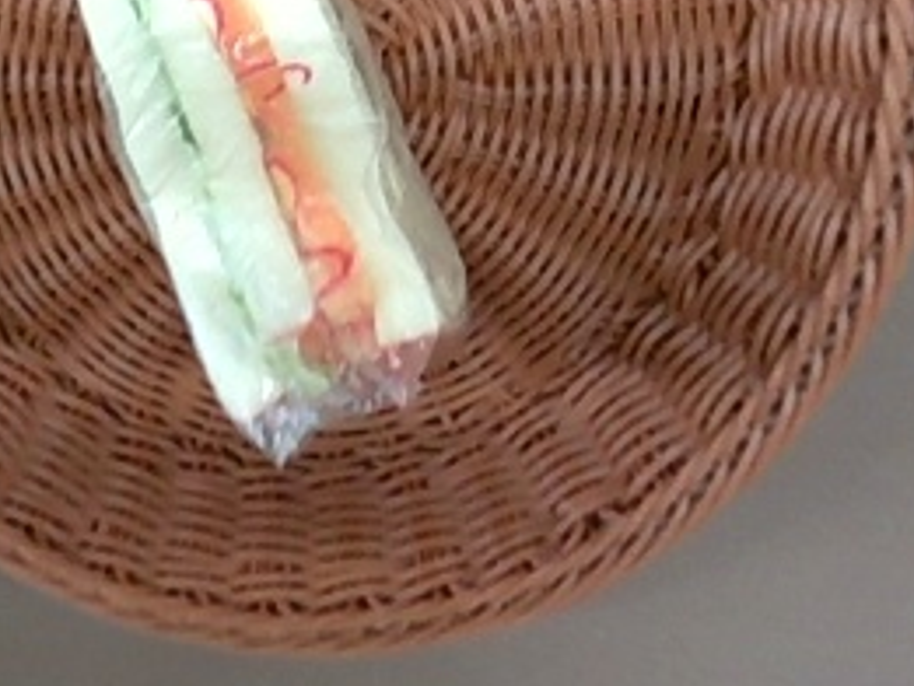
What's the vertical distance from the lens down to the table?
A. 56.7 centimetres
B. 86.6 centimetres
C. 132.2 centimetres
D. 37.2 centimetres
D. 37.2 centimetres
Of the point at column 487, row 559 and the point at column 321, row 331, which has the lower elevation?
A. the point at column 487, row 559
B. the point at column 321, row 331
A. the point at column 487, row 559
